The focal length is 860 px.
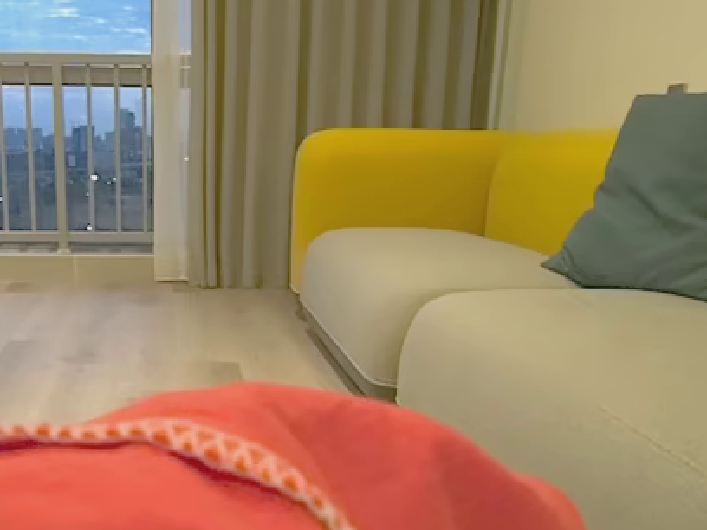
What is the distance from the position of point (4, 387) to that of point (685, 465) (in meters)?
1.72

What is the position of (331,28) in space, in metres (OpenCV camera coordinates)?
(-0.102, -0.977, 3.777)

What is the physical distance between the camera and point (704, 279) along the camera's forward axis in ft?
5.46

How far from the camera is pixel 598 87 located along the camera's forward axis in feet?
9.97

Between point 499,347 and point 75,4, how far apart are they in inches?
118.26

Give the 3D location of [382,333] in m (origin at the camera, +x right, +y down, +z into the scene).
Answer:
(0.060, 0.153, 1.907)

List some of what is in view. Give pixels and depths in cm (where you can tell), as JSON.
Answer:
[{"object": "teal cushion", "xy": [683, 182], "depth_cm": 175.4}, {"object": "held garment", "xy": [170, 518]}]

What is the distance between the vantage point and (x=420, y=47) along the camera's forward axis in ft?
12.69

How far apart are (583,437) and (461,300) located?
0.66m

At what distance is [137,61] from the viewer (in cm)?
379.0

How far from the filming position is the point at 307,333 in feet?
9.47

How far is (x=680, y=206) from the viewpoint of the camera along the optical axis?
5.728ft

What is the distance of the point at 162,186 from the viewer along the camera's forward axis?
3.82 m

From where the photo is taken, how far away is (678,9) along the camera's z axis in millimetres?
2638

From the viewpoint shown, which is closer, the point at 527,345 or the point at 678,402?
the point at 678,402

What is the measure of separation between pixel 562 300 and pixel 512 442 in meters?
0.46
